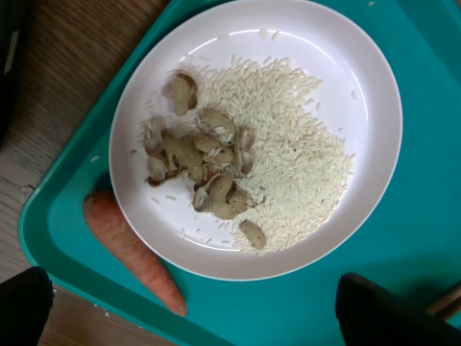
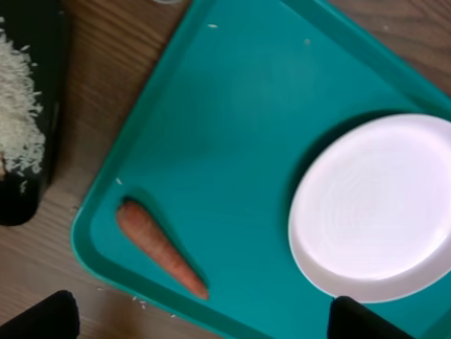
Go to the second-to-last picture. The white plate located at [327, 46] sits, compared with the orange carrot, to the right in the photo.
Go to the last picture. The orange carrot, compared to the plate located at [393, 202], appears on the left side in the image.
